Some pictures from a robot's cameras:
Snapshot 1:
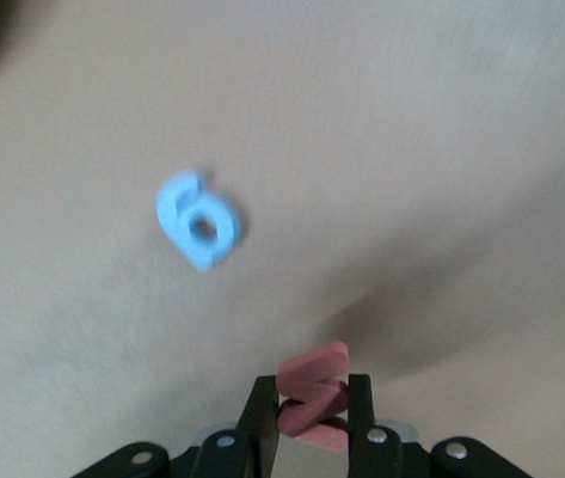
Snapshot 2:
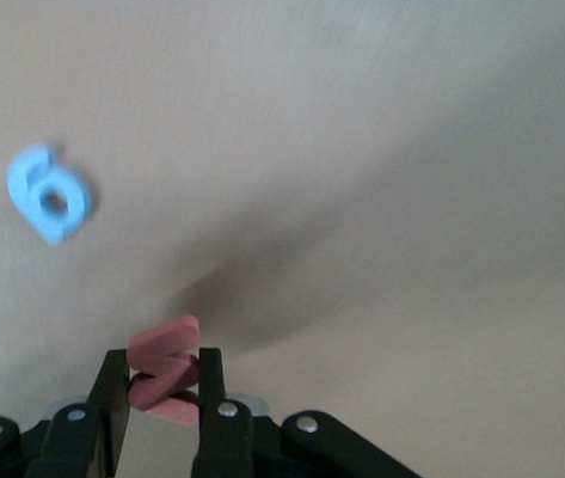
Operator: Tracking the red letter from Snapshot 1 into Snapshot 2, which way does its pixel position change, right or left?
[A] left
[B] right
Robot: [A] left
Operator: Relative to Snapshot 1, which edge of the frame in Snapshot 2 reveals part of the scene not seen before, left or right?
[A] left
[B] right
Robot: [B] right
